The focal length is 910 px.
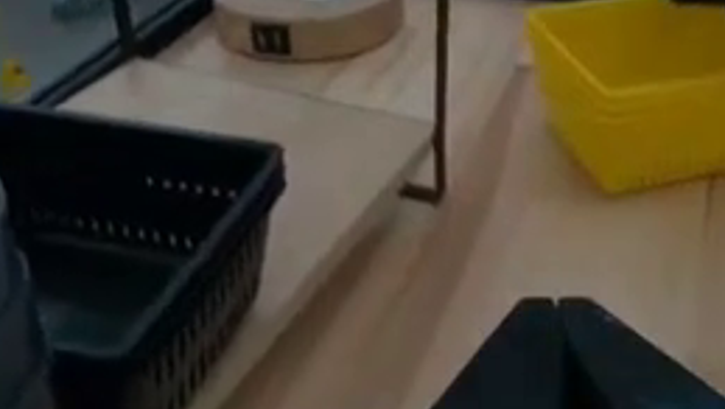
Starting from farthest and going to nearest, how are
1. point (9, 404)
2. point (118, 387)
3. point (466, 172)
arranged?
point (466, 172) → point (118, 387) → point (9, 404)

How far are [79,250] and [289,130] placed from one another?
0.144 m

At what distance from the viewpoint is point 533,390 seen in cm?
7.9

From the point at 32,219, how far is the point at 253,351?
0.368 feet

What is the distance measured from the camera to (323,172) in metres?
0.466

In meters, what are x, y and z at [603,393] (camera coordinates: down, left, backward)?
(0.017, -0.022, -0.080)

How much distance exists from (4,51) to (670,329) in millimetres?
2686

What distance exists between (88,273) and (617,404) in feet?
1.098

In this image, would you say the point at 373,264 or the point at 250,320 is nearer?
the point at 250,320

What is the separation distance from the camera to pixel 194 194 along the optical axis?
365 mm

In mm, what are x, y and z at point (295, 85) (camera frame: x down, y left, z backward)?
(-81, 44, -629)

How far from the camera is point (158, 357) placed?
293 millimetres

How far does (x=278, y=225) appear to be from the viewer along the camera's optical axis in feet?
1.412

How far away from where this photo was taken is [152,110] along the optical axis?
52.7 centimetres

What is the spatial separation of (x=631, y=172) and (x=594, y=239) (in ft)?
0.152

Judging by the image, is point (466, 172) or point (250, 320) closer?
point (250, 320)

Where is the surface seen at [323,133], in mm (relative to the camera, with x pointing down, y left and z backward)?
(-39, 20, -497)

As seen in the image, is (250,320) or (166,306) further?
(250,320)

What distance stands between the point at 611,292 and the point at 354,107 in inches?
6.97

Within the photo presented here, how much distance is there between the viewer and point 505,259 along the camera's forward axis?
467mm

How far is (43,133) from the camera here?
378 mm

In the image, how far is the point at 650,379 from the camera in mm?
80

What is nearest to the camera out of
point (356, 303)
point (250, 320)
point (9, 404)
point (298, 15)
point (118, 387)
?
point (9, 404)
